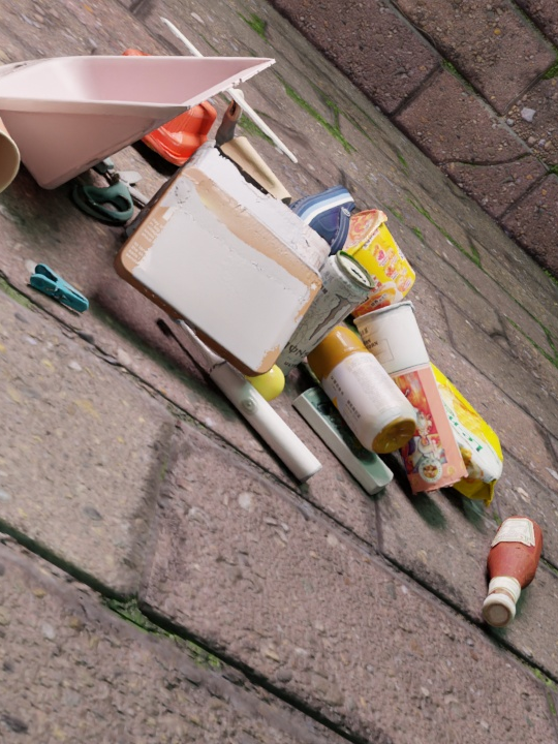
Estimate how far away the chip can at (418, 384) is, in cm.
109.4
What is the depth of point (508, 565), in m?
1.048
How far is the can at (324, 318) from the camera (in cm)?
102.8
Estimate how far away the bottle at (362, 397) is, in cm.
105.2
